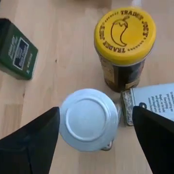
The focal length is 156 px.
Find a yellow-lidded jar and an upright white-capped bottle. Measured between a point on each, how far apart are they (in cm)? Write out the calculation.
Yellow-lidded jar: pixel (125, 46), depth ≈ 12.1 cm
Upright white-capped bottle: pixel (90, 118), depth ≈ 11.5 cm
Gap across the image ≈ 6.1 cm
Depth gap = 12.1 - 11.5 = 0.6 cm
Straight-line distance = √(gap across the image² + depth gap²) = √(6.1² + 0.6²) = 6.1 cm
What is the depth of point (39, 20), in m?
0.296
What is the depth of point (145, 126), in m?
0.087
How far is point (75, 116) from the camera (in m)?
0.117
